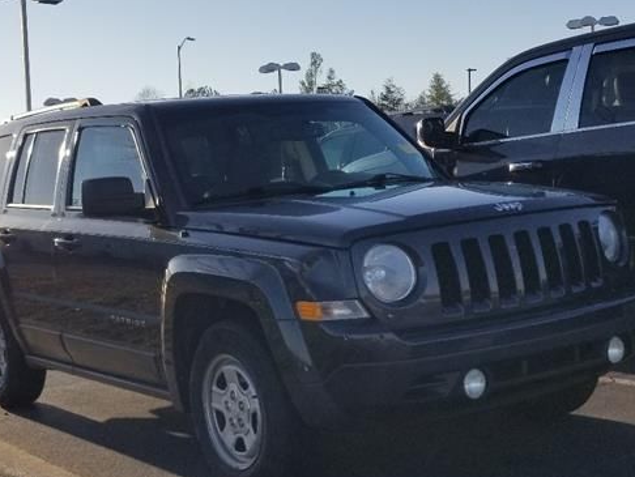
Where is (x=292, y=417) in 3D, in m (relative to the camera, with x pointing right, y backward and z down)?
(-0.11, -4.80, 0.79)

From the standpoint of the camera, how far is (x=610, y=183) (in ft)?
23.1

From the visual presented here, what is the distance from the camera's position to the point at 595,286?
5.10 meters

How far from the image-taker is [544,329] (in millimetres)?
4690

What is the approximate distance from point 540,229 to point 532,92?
10.2ft

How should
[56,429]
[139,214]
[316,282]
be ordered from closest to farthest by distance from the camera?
[316,282] → [139,214] → [56,429]

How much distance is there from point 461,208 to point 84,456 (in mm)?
2786

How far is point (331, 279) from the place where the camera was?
14.8 feet

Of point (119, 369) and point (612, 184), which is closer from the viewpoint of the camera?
point (119, 369)

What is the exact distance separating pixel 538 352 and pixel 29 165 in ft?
12.5

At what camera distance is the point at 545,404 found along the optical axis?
6028mm

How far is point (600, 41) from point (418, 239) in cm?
345

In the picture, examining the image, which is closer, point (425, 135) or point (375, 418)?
point (375, 418)

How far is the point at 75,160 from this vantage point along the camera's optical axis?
6.45 meters

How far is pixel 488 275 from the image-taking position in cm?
470

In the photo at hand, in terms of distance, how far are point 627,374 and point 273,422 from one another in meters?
3.35

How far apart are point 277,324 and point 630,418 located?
2533mm

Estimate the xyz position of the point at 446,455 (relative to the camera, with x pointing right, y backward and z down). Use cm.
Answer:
(67, -567, 113)

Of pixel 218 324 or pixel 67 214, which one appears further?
pixel 67 214

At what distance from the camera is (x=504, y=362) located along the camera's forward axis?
15.0 ft

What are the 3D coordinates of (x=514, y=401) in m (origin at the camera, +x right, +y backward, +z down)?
(0.85, -4.71, 0.71)

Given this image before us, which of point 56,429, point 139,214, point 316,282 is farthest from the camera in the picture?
point 56,429

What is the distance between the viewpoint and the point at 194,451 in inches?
242
